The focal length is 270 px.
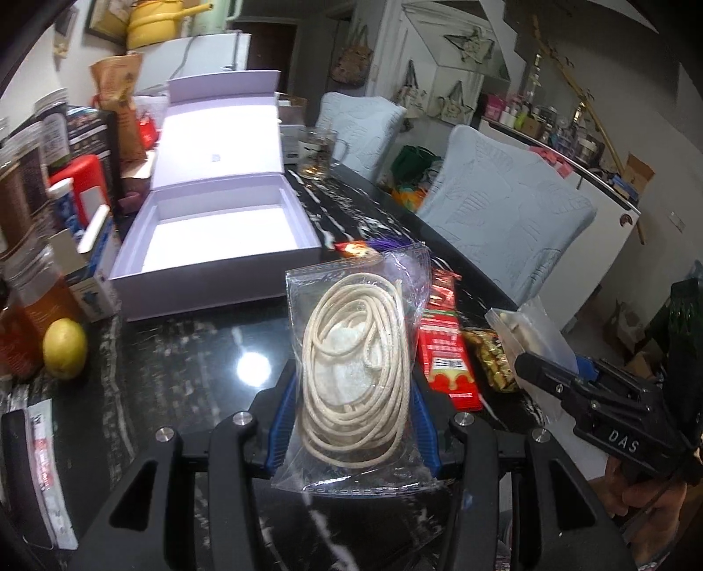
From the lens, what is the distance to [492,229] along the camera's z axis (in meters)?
0.581

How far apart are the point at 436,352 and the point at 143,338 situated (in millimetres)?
293

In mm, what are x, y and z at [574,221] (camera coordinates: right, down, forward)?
(492, -167, 419)

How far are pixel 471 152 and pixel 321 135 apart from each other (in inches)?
15.83

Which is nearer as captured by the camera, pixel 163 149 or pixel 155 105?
pixel 163 149

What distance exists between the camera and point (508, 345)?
0.162 m

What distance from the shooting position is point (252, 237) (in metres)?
0.349

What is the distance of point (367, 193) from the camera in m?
0.531

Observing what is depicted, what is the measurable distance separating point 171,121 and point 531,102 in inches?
84.29

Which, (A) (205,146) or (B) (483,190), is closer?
(A) (205,146)

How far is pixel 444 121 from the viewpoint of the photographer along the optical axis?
6.526 ft

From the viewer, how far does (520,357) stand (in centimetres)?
15.1

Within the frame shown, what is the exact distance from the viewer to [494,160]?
0.568 metres

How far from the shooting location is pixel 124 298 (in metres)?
0.199

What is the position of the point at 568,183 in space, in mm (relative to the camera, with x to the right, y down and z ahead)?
(527, -274, 448)

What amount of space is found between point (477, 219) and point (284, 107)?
0.545 metres

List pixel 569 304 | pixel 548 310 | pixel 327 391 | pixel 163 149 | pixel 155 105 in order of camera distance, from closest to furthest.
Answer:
pixel 327 391
pixel 163 149
pixel 155 105
pixel 569 304
pixel 548 310

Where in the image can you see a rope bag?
(356, 374)

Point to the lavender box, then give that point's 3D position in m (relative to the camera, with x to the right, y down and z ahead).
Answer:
(211, 281), at (-0.134, -0.015, 0.236)
